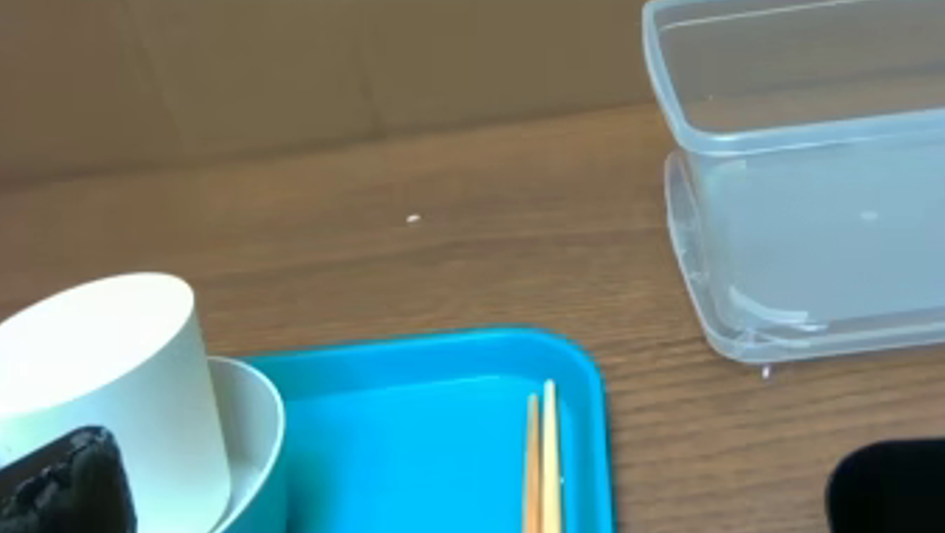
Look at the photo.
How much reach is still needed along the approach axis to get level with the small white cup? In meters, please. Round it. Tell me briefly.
Approximately 0.15 meters.
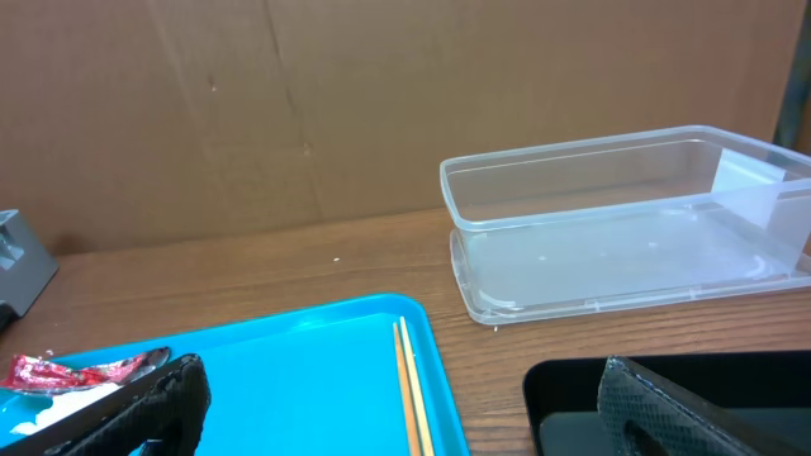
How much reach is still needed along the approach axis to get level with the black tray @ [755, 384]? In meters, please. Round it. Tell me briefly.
Approximately 0.12 meters.
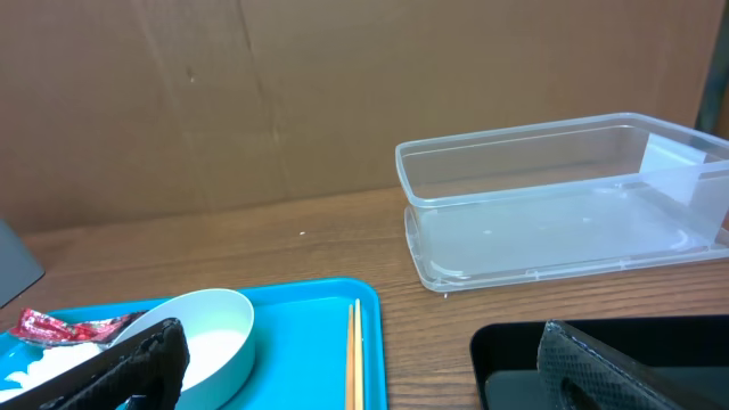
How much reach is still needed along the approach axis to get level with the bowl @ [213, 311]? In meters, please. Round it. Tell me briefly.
Approximately 0.21 meters.
